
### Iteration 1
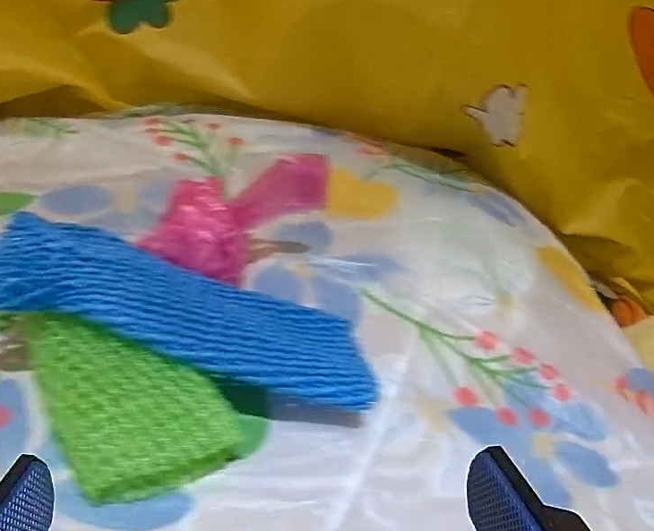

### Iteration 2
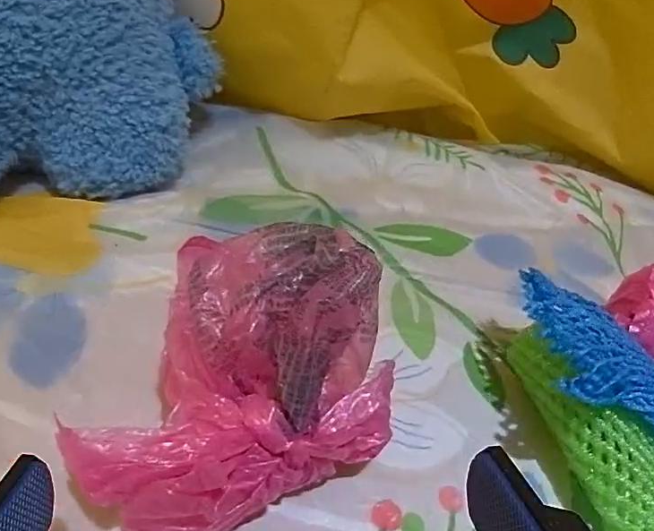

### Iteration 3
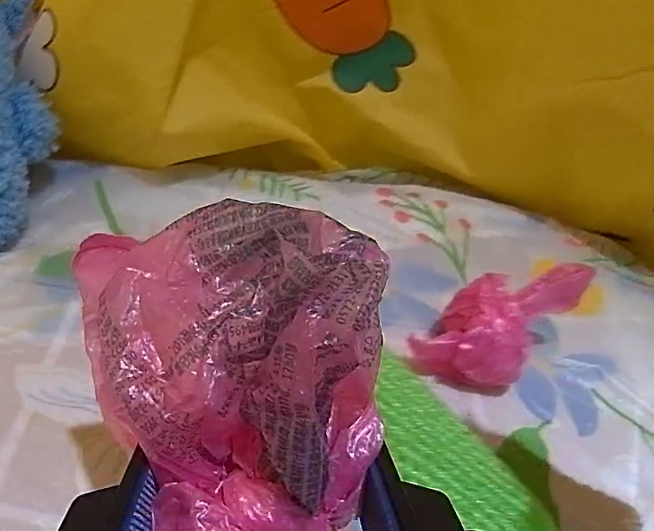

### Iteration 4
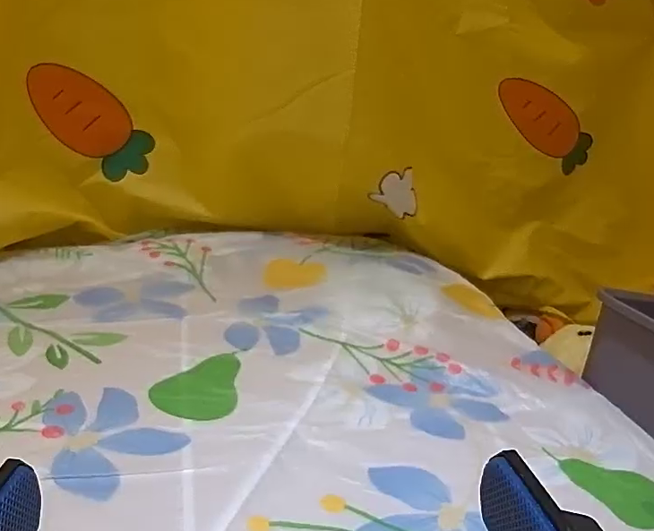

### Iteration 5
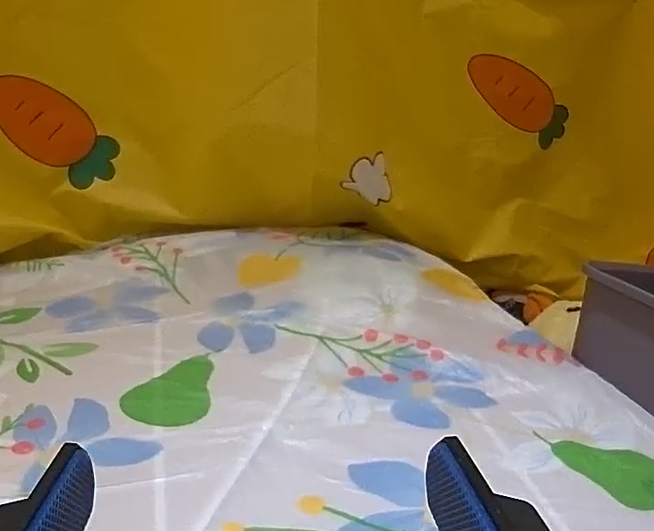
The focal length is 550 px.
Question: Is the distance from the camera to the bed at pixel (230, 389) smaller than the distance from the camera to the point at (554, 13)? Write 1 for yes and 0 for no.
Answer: 1

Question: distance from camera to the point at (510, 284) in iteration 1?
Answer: 0.353 m

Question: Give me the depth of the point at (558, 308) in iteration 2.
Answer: 0.198 m

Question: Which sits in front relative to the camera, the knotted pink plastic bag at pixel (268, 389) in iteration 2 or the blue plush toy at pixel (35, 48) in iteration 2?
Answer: The knotted pink plastic bag

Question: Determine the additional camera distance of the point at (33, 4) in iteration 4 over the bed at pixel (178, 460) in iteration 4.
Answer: 0.162 m

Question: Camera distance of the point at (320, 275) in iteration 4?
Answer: 0.534 m

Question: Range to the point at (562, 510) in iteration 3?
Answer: 0.231 m

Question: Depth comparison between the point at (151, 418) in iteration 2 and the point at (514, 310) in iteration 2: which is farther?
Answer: The point at (514, 310) in iteration 2

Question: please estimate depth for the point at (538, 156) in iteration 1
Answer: 0.473 m

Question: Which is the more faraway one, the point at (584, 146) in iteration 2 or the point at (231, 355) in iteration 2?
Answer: The point at (584, 146) in iteration 2

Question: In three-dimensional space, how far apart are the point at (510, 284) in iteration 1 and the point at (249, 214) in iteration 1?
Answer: 0.181 m

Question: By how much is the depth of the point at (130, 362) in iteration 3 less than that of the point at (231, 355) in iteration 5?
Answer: 0.304 m

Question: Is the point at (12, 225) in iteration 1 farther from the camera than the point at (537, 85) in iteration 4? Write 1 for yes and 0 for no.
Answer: 0

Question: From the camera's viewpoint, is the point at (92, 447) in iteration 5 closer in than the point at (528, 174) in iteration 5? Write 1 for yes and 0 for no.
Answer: 1

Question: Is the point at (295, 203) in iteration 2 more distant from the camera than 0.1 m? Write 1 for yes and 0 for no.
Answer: 1

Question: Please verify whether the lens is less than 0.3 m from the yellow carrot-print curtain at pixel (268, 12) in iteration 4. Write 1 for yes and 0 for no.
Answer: 0

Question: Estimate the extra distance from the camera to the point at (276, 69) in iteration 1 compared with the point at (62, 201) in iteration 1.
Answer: 0.104 m

